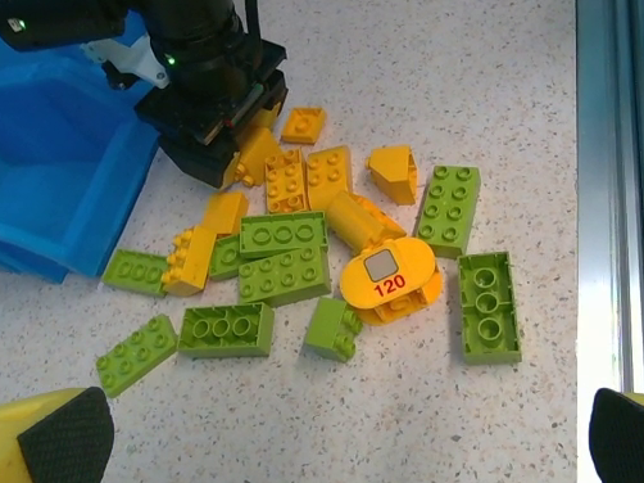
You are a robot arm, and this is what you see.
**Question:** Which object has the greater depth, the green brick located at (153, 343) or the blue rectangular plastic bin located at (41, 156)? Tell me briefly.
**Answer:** The blue rectangular plastic bin is further away.

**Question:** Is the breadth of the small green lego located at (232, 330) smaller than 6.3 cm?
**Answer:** yes

